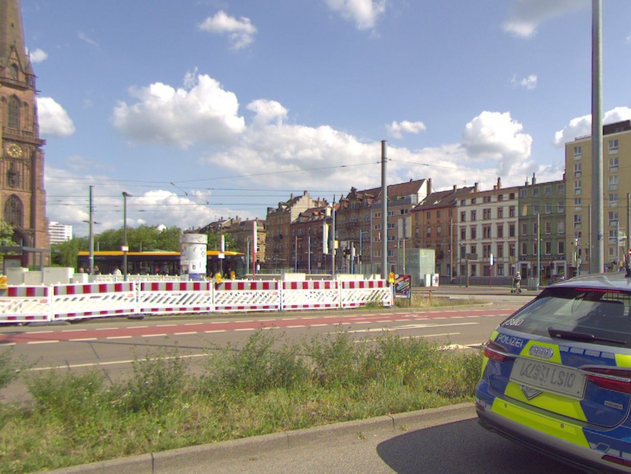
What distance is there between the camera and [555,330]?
311 cm

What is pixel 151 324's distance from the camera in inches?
530

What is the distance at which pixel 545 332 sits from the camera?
315cm

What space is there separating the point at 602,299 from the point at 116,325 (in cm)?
1212

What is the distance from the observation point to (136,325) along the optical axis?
43.8 ft

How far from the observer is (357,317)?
48.6 ft

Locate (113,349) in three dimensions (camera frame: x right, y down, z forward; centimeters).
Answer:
(-358, 197, 970)

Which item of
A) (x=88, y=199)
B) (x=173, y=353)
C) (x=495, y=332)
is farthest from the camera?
(x=88, y=199)

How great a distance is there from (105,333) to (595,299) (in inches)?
425

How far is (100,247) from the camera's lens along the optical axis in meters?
39.9

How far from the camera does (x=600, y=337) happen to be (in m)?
3.14

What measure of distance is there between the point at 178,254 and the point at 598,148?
697 inches

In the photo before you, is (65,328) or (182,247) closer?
(65,328)

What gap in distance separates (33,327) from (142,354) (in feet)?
18.4

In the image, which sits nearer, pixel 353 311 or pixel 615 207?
pixel 353 311

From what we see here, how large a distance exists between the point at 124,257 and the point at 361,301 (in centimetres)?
2856

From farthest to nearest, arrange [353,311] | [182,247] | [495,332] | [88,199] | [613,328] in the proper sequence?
[88,199] > [182,247] > [353,311] > [495,332] > [613,328]

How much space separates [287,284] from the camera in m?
17.4

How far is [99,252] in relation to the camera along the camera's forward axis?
3976cm

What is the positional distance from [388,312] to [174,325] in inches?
253

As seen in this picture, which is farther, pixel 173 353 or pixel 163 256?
pixel 163 256

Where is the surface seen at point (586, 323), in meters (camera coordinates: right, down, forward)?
(1.84, 0.56, 3.21)

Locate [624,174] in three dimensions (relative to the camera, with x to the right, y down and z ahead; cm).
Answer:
(4717, -940, 7237)
